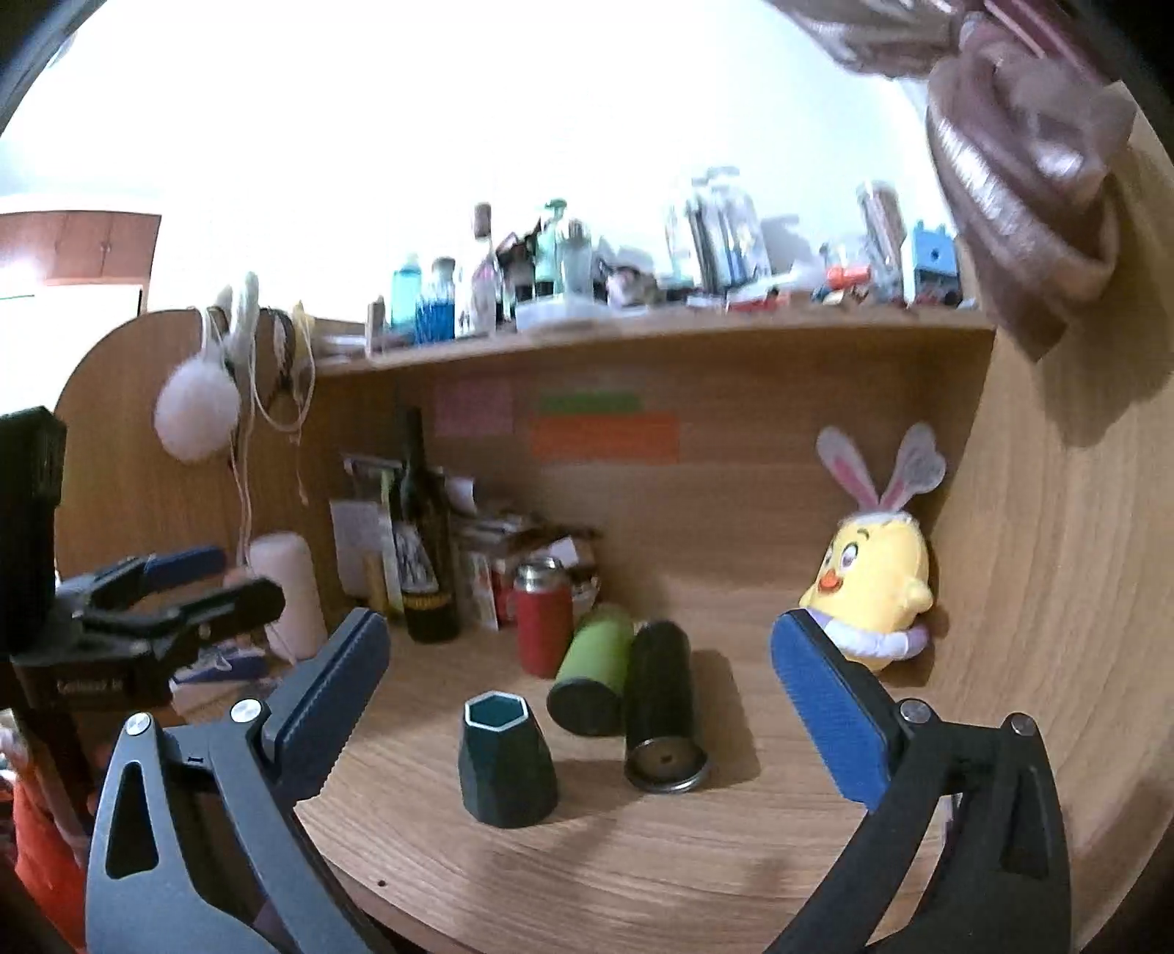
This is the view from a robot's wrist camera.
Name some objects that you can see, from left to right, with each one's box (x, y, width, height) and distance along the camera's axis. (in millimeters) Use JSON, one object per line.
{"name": "blue liquid bottle", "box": [390, 253, 33, 72], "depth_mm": 561}
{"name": "dark wine bottle", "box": [393, 406, 66, 237], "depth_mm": 516}
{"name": "blue liquid bottle", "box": [415, 258, 41, 88], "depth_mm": 466}
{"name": "dark green faceted cup", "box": [459, 691, 99, 138], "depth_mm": 254}
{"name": "red thermos bottle", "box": [514, 557, 60, 122], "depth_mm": 452}
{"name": "orange sticky note", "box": [530, 413, 149, 51], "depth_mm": 585}
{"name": "green cylindrical container", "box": [547, 605, 87, 132], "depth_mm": 360}
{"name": "black cylindrical bottle", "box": [624, 621, 85, 172], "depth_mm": 289}
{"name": "yellow chick plush toy", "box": [799, 424, 147, 247], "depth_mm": 366}

